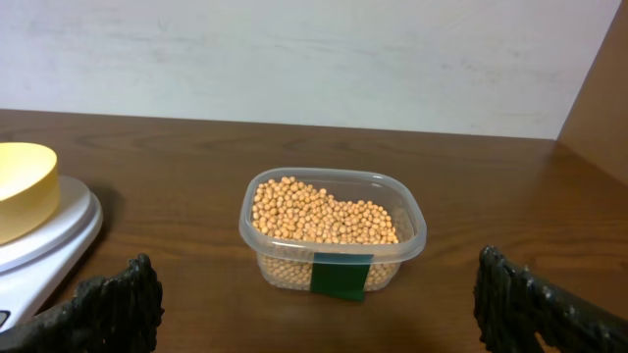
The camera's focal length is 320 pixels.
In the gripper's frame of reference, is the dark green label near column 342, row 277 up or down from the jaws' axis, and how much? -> down 4.7in
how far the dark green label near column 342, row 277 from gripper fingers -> roughly 7.2in
